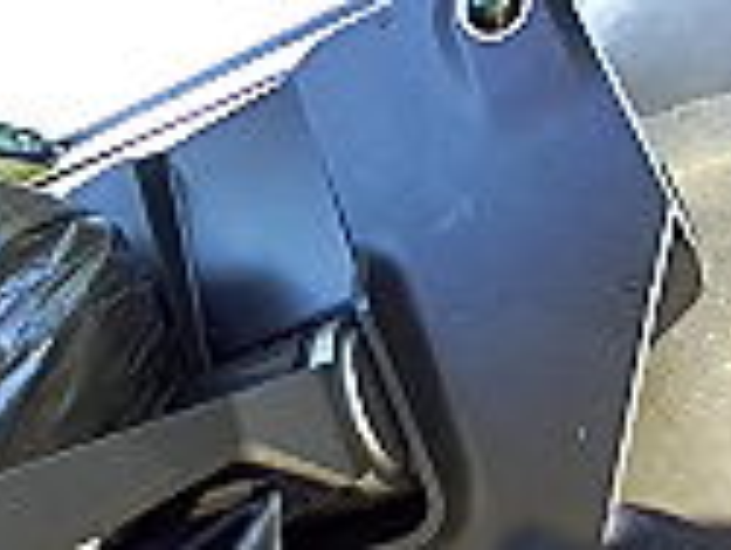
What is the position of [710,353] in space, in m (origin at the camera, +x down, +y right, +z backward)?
(0.093, 0.405, -0.608)

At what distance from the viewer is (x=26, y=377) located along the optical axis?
1.085ft

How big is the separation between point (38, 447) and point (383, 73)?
1.195ft

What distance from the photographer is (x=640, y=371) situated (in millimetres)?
351

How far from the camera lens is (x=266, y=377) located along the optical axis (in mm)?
368

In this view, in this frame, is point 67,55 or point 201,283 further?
point 67,55

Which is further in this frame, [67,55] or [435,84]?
[67,55]

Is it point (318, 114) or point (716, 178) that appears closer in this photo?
point (318, 114)

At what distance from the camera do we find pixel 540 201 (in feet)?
1.272

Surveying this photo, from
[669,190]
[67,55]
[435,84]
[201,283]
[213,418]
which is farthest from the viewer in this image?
[67,55]

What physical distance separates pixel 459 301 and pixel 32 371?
0.289 metres

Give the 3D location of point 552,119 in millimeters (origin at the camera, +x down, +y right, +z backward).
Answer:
(-115, 139, -387)

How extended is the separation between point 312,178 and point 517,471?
299mm

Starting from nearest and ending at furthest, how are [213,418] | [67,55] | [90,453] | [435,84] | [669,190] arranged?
1. [90,453]
2. [213,418]
3. [669,190]
4. [435,84]
5. [67,55]

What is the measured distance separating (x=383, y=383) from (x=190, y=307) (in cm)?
23.5

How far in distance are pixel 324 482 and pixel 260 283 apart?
0.227 m

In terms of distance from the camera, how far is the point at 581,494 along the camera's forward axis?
35.3cm

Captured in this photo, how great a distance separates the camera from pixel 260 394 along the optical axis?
0.292m

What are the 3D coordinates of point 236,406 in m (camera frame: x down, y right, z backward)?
(0.069, -0.067, -0.277)

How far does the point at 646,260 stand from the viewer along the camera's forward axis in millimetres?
359

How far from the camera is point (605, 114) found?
0.374 m

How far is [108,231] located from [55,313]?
0.076m

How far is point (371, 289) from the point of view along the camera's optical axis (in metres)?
0.418
